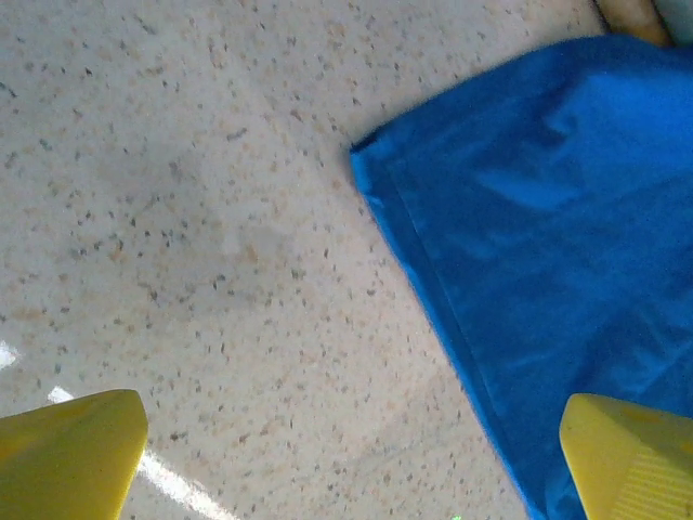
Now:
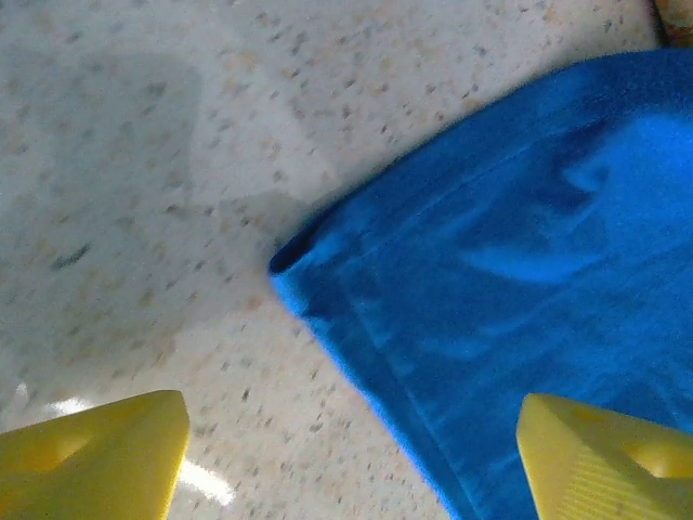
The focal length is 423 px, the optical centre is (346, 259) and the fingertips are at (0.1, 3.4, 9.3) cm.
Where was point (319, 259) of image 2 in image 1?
[379, 155]
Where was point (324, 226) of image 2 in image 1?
[383, 130]
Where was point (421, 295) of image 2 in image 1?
[446, 198]
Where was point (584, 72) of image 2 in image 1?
[552, 51]
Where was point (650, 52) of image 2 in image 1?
[599, 37]
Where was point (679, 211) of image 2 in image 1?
[635, 157]
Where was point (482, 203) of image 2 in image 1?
[486, 137]
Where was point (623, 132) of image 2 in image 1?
[582, 89]
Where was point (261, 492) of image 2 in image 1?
[331, 337]
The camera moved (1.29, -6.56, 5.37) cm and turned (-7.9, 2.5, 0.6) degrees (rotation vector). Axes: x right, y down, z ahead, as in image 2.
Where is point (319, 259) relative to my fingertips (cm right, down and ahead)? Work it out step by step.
Match in image 1: (379, 155)
Lens distortion: small
Corrected for the turn = (379, 155) rotated by (7.9, -2.5, -0.6) degrees = (360, 91)
Disparity in y = 91 - 259 = -168 px
Pixels from centre = 91 - 259 = -168 px
Depth = (focal length * move down - pixels from centre * move ahead) / disparity = (423 * (-6.56) - (-168) * 5.37) / (-168) = (-2774.88 - (-902.16)) / (-168) = -1872.72 / (-168) = 11.1 cm
Right of the camera = (x - centre x) * depth / focal length = (319 - 346) * 11.1 / 423 = -0.7 cm
Down from the camera = (y - centre y) * depth / focal length = (259 - 259) * 11.1 / 423 = 0.0 cm
Offset = (right, down, depth) - fingertips = (-0.7, 0.0, 11.1) - (0.1, 3.4, 9.3) = (-0.8, -3.4, 1.8) cm
Between the fingers? no
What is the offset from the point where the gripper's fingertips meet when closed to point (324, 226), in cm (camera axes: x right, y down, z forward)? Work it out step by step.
Match in image 1: (383, 130)
Lens distortion: small
Corrected for the turn = (383, 130) rotated by (7.9, -2.5, -0.6) degrees = (364, 63)
Disparity in y = 63 - 226 = -163 px
Pixels from centre = 63 - 259 = -196 px
Depth = (focal length * move down - pixels from centre * move ahead) / disparity = (423 * (-6.56) - (-196) * 5.37) / (-163) = (-2774.88 - (-1052.52)) / (-163) = -1722.36 / (-163) = 10.6 cm
Right of the camera = (x - centre x) * depth / focal length = (324 - 346) * 10.6 / 423 = -0.6 cm
Down from the camera = (y - centre y) * depth / focal length = (226 - 259) * 10.6 / 423 = -0.8 cm
Offset = (right, down, depth) - fingertips = (-0.6, -0.8, 10.6) - (0.1, 3.4, 9.3) = (-0.7, -4.2, 1.3) cm
Between the fingers? no
